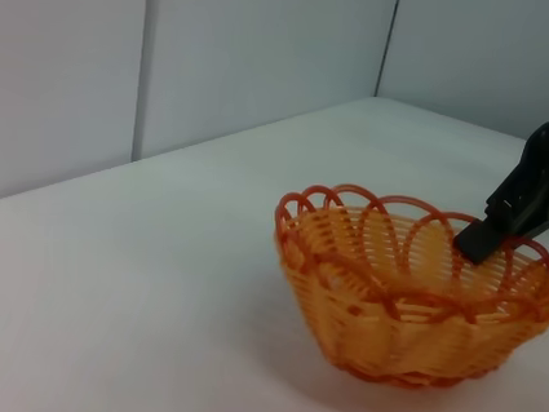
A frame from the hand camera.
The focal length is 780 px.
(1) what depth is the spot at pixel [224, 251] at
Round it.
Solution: 47 centimetres
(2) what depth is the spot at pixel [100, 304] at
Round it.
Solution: 39 centimetres
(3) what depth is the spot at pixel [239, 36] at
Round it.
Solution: 63 centimetres
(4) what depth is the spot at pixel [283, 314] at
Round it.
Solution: 41 centimetres
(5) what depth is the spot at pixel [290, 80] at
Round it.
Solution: 72 centimetres
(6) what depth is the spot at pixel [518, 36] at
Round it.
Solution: 80 centimetres
